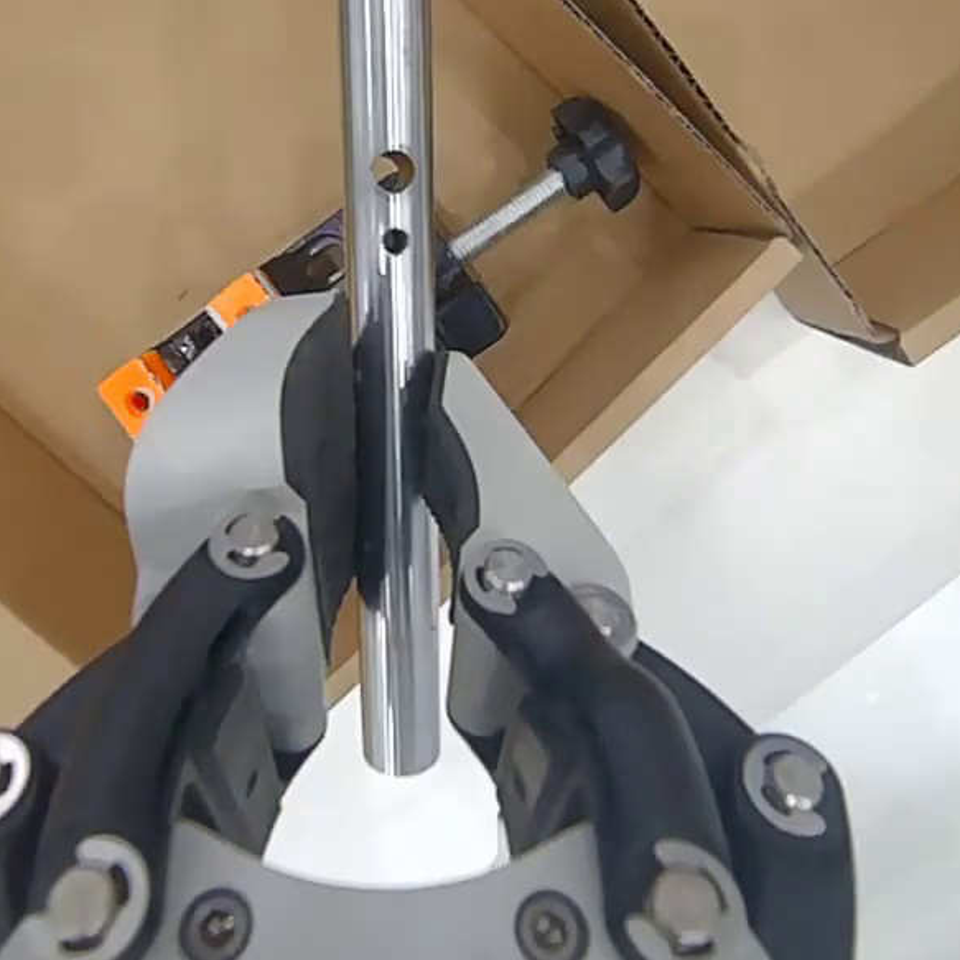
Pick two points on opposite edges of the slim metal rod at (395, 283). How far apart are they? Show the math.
Physical span ≈ 1.4 cm
Endpoints: (346, 284), (432, 283)
Apparent span = sqrt((432 - 346)^2 + (284 - 283)^2) = 86 px
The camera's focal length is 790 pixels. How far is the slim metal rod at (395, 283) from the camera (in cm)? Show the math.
Distance = focal length * physical span / apparent span = 790 * 1.4 / 86 = 12.9 cm
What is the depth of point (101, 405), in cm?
26.8
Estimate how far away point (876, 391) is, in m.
0.249
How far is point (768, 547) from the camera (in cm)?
26.2
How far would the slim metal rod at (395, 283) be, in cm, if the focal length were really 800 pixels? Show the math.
Distance = focal length * physical span / apparent span = 800 * 1.4 / 86 = 13.0 cm
